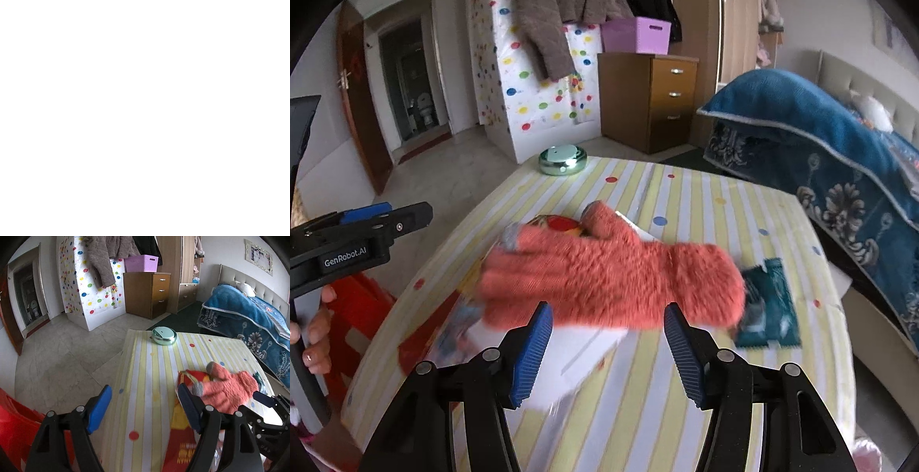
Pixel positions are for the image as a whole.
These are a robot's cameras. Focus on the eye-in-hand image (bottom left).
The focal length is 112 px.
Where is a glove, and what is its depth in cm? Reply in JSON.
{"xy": [230, 388], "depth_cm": 15.7}
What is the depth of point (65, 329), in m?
1.27
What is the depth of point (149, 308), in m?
1.23
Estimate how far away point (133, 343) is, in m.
0.30
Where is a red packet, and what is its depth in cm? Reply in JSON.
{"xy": [181, 450], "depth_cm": 11.3}
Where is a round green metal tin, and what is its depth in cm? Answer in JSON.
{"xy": [164, 335], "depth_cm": 27.8}
